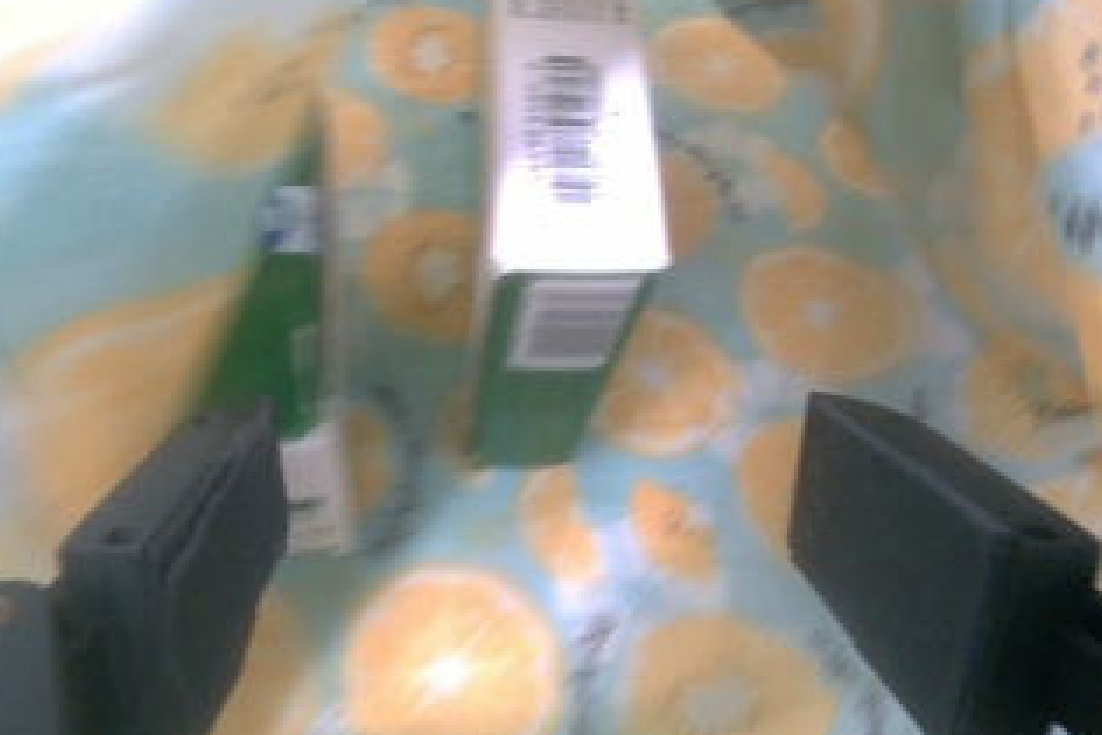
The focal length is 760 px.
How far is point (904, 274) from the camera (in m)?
0.240
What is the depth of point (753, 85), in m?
0.269
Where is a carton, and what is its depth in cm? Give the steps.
Location: (571, 222)
Opposite edges: (489, 216), (664, 226)
Apparent span = sqrt((664 - 489)^2 + (226 - 216)^2) = 175 px
Actual span: about 3.0 cm
Depth = focal length * actual span / apparent span = 760 * 3.0 / 175 = 13.0 cm
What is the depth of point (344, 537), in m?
0.184
